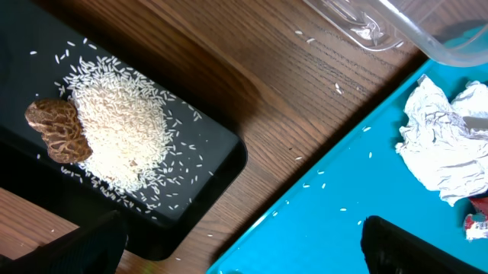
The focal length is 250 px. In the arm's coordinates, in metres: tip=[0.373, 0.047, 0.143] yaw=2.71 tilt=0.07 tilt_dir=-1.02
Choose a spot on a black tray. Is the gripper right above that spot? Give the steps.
Black tray: at (33, 31)
Spot straight below the gripper: (253, 109)
Error right in the picture ≈ -0.194 m
Error up in the picture ≈ 0.066 m
Picture right, in the arm's axes = (cos(yaw), sin(yaw)) = (cos(2.71), sin(2.71)) = (-0.908, 0.418)
Picture up, in the arm's axes = (-sin(yaw), cos(yaw)) = (-0.418, -0.908)
Move = error right × picture right + error up × picture up = -0.194 × (-0.908, 0.418) + 0.066 × (-0.418, -0.908) = (0.149, -0.141) m
Target = tip + move = (0.373, 0.047) + (0.149, -0.141) = (0.522, -0.094) m
Distance to move = √(0.149² + (-0.141)²) = 0.205 m
Lined up (within 0.02 m)? 0.205 ≥ 0.02, so no
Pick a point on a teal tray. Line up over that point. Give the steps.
Teal tray: at (302, 239)
Spot straight below the gripper: (253, 109)
Error right in the picture ≈ 0.062 m
Error up in the picture ≈ -0.158 m
Picture right, in the arm's axes = (cos(yaw), sin(yaw)) = (cos(2.71), sin(2.71)) = (-0.908, 0.418)
Picture up, in the arm's axes = (-sin(yaw), cos(yaw)) = (-0.418, -0.908)
Move = error right × picture right + error up × picture up = 0.062 × (-0.908, 0.418) + (-0.158) × (-0.418, -0.908) = (0.010, 0.169) m
Target = tip + move = (0.373, 0.047) + (0.010, 0.169) = (0.383, 0.216) m
Distance to move = √(0.010² + 0.169²) = 0.169 m
Lined up before the move (within 0.02 m)? 0.169 ≥ 0.02, so no
